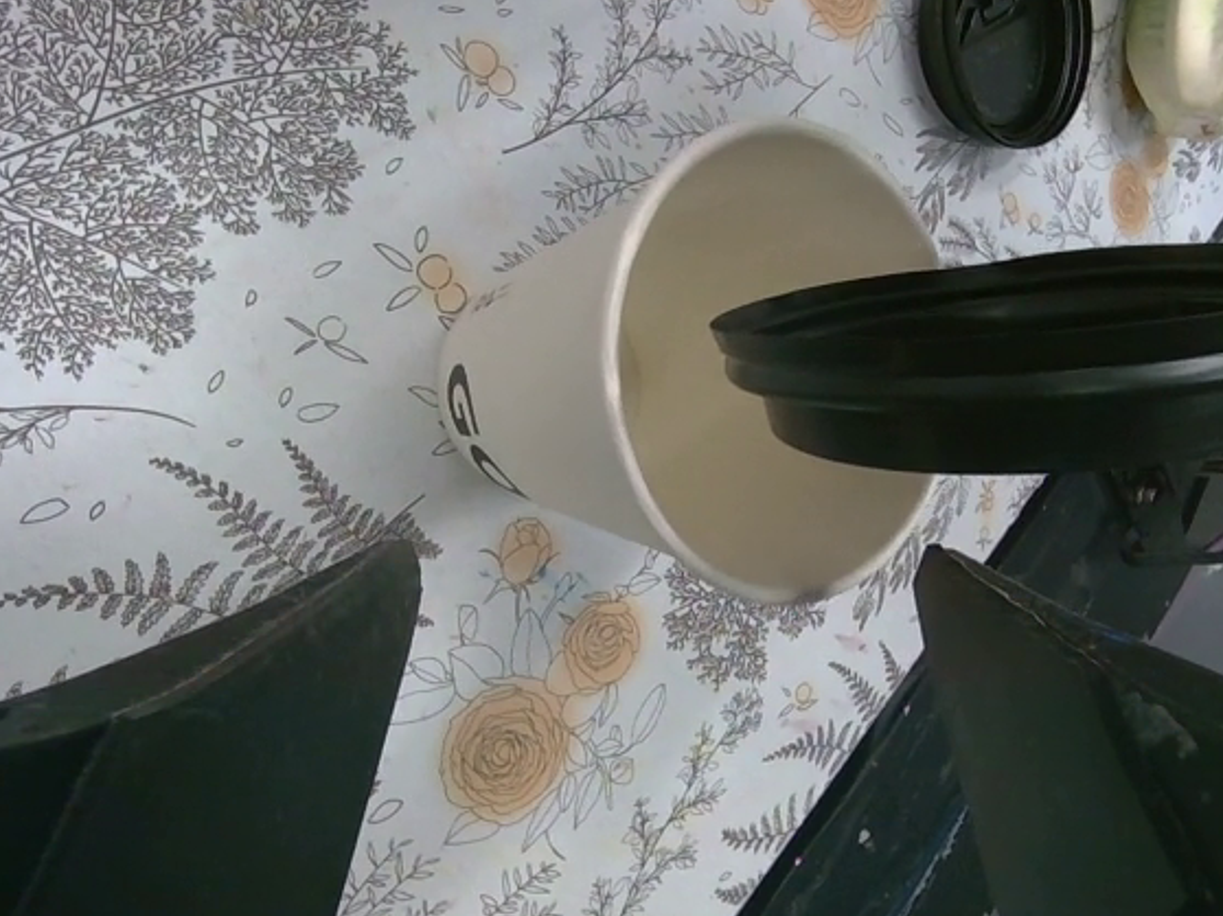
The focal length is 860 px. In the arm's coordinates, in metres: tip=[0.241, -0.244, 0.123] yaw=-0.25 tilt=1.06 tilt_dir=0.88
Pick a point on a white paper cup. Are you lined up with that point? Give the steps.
White paper cup: pixel (592, 399)
Where the gripper would land if lowered vertically: (667, 565)
Offset right in the picture ≈ -0.017 m
Offset up in the picture ≈ 0.028 m
Picture right, in the arm's axes = (cos(yaw), sin(yaw)) = (cos(-0.25), sin(-0.25)) = (0.969, -0.247)
Picture up, in the arm's axes = (-sin(yaw), cos(yaw)) = (0.247, 0.969)
Move = offset right × picture right + offset up × picture up = -0.017 × (0.969, -0.247) + 0.028 × (0.247, 0.969) = (-0.010, 0.031) m
Target = tip + move = (0.241, -0.244) + (-0.010, 0.031) = (0.231, -0.213) m
Length of the move = √((-0.010)² + 0.031²) = 0.033 m
Lined up (within 0.02 m)? 0.033 ≥ 0.02, so no
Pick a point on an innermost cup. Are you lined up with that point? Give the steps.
Innermost cup: pixel (772, 207)
Where the gripper would land if lowered vertically: (667, 565)
Offset right in the picture ≈ 0.034 m
Offset up in the picture ≈ 0.073 m
Picture right, in the arm's axes = (cos(yaw), sin(yaw)) = (cos(-0.25), sin(-0.25)) = (0.969, -0.247)
Picture up, in the arm's axes = (-sin(yaw), cos(yaw)) = (0.247, 0.969)
Move = offset right × picture right + offset up × picture up = 0.034 × (0.969, -0.247) + 0.073 × (0.247, 0.969) = (0.051, 0.062) m
Target = tip + move = (0.241, -0.244) + (0.051, 0.062) = (0.292, -0.182) m
Length of the move = √(0.051² + 0.062²) = 0.080 m
Lined up (within 0.02 m)? 0.080 ≥ 0.02, so no
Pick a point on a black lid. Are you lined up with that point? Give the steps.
Black lid: pixel (1007, 3)
Where the gripper would land if lowered vertically: (667, 565)
Offset right in the picture ≈ 0.222 m
Offset up in the picture ≈ 0.209 m
Picture right, in the arm's axes = (cos(yaw), sin(yaw)) = (cos(-0.25), sin(-0.25)) = (0.969, -0.247)
Picture up, in the arm's axes = (-sin(yaw), cos(yaw)) = (0.247, 0.969)
Move = offset right × picture right + offset up × picture up = 0.222 × (0.969, -0.247) + 0.209 × (0.247, 0.969) = (0.267, 0.148) m
Target = tip + move = (0.241, -0.244) + (0.267, 0.148) = (0.508, -0.096) m
Length of the move = √(0.267² + 0.148²) = 0.305 m
Lined up (within 0.02 m)? 0.305 ≥ 0.02, so no
